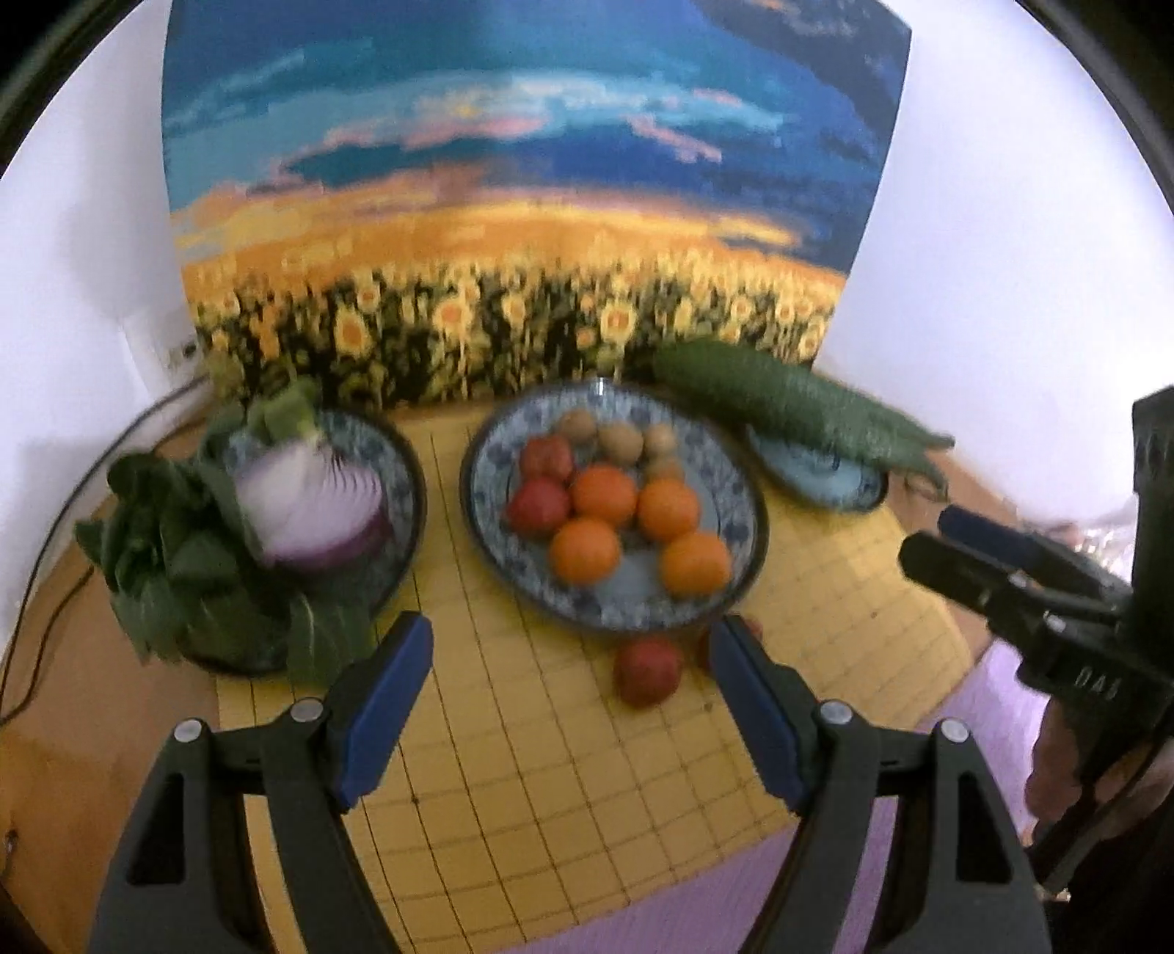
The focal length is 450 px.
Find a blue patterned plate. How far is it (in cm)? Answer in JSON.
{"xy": [629, 604], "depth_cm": 21.5}
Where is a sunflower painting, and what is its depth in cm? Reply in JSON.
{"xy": [413, 210], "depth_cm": 19.2}
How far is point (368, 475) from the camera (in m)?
0.187
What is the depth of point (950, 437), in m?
0.316
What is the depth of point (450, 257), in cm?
22.1
